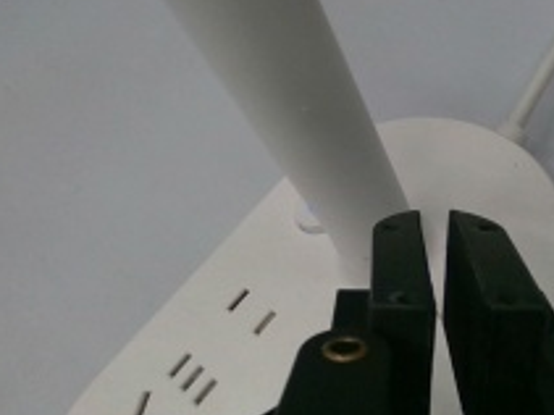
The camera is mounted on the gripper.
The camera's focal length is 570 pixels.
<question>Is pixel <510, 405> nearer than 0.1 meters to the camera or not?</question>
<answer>Yes.</answer>
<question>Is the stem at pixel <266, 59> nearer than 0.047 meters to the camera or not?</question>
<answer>No.</answer>
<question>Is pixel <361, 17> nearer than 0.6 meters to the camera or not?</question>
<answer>Yes.</answer>
